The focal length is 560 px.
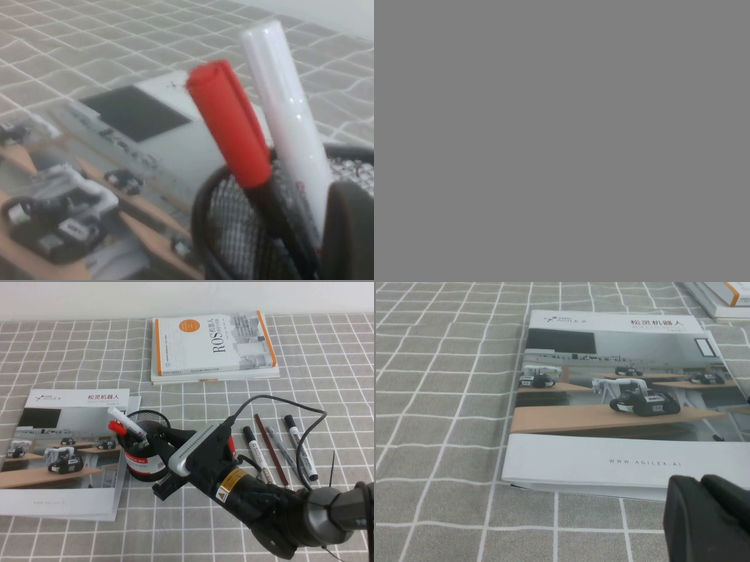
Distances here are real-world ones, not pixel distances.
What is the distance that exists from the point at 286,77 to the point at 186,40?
0.454m

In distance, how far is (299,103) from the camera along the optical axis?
167 millimetres

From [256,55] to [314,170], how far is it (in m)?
0.041

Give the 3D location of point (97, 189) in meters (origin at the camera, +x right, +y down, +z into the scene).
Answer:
(-0.049, 0.027, 0.306)

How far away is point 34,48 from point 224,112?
1.557ft

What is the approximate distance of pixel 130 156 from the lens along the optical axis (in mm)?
339

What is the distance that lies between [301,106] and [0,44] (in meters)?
0.470

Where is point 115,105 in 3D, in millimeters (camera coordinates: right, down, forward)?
(-52, -25, 400)

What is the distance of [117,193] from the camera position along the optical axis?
11.95 inches

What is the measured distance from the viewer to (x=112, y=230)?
0.907 ft

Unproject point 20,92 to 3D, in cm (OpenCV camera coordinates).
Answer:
(-13.7, -4.0, 46.0)

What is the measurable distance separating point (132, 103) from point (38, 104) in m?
0.085

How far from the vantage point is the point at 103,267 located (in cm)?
25.4

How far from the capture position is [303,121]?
169 mm

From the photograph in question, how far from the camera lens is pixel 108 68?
0.518 meters

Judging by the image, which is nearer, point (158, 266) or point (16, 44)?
point (158, 266)

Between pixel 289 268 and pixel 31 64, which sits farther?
pixel 31 64

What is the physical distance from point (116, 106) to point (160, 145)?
0.210 feet

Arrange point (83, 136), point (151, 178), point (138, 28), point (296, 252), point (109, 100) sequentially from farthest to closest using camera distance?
point (138, 28), point (109, 100), point (83, 136), point (151, 178), point (296, 252)

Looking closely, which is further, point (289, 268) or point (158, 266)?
point (158, 266)

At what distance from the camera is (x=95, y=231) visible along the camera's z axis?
27.5 cm

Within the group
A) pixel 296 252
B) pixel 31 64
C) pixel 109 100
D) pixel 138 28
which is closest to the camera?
pixel 296 252

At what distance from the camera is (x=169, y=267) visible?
0.255m
